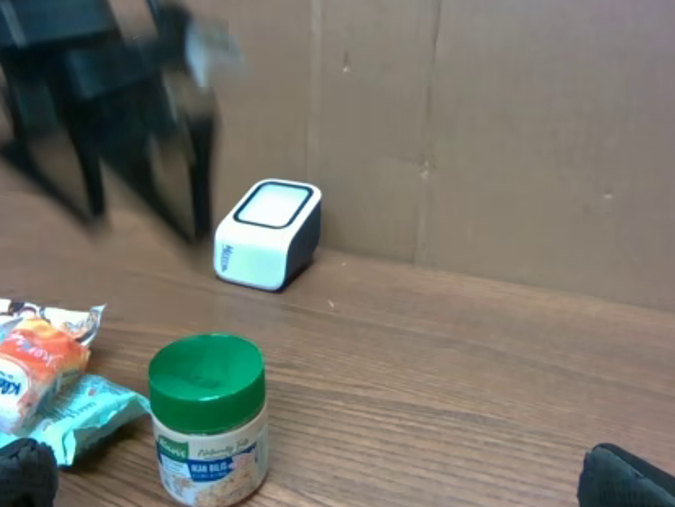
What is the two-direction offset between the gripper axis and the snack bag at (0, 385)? left by 0.20 metres and down by 0.12 metres
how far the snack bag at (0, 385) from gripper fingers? about 0.30 metres
